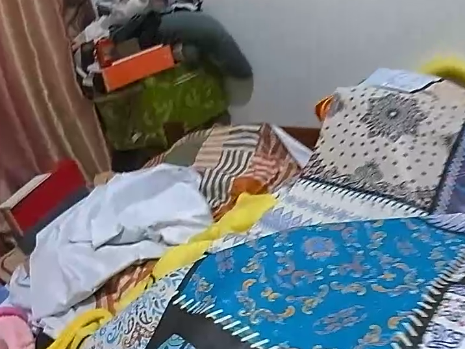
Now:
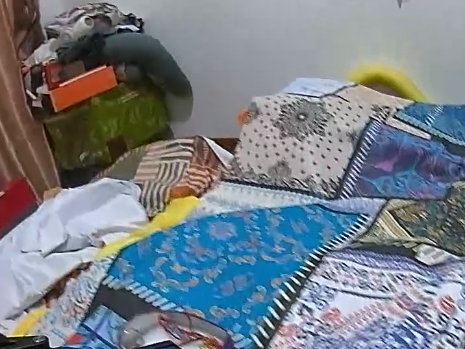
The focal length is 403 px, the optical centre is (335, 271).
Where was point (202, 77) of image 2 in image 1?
[265, 60]
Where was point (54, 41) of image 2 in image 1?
[106, 19]
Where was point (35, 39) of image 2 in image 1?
[85, 16]
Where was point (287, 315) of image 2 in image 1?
out of view
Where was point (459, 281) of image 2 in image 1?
out of view
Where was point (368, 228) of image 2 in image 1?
out of view
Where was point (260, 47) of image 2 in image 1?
[326, 32]
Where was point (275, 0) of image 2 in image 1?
out of view
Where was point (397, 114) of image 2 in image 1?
out of view
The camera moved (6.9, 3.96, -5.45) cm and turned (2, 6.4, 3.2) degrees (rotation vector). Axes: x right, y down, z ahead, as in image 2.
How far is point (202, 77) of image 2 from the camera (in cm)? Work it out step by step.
Match in image 1: (265, 60)
Lens distortion: too large to triangulate
Estimated depth ~ 158.6 cm
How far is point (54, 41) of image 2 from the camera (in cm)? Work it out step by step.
Match in image 1: (106, 19)
Lens distortion: too large to triangulate
Estimated depth ~ 130.0 cm
